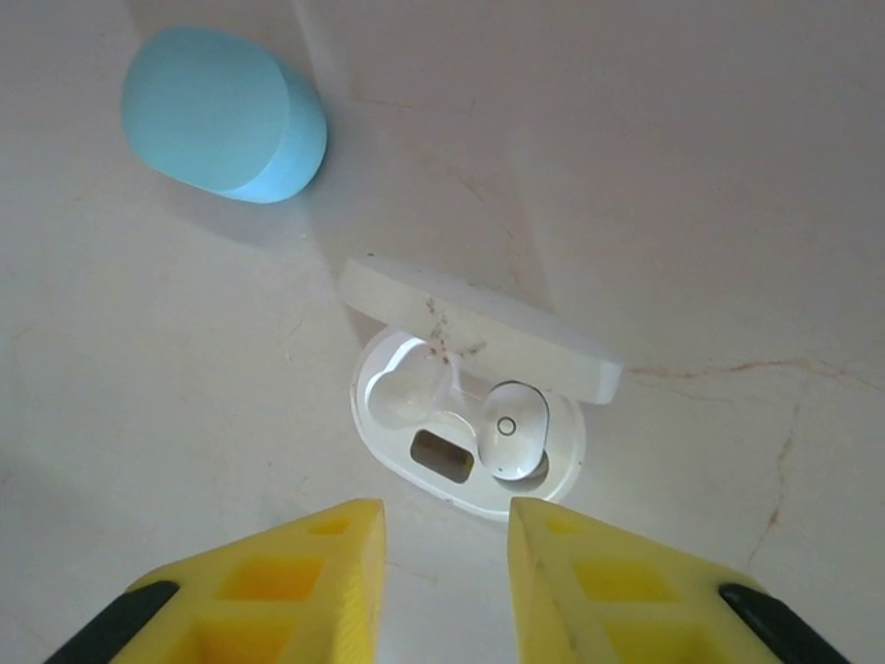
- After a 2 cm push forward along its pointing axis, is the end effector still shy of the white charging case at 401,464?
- yep
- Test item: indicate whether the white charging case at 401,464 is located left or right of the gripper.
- left
